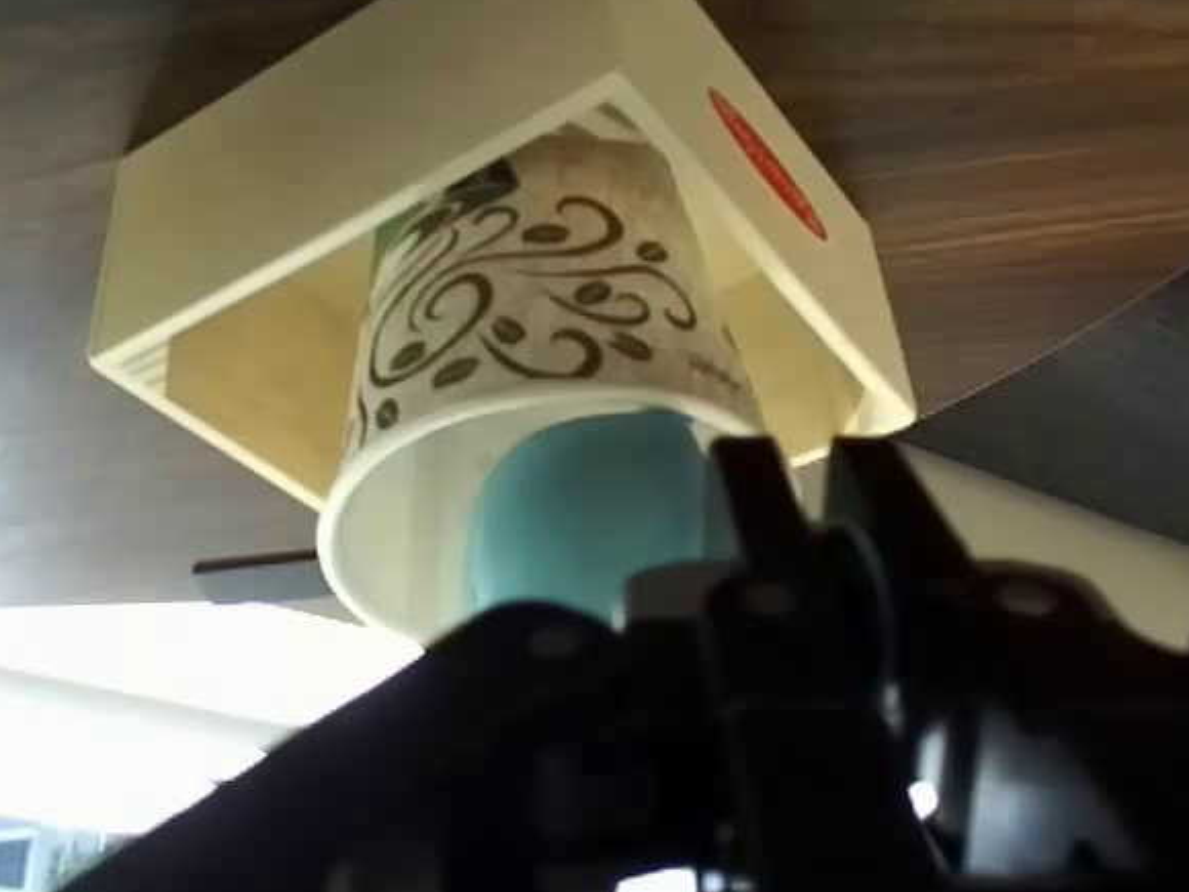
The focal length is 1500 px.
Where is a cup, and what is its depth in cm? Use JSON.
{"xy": [540, 327], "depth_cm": 25.2}
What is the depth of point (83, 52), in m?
0.332
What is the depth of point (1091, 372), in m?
1.207
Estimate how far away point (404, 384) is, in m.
0.255
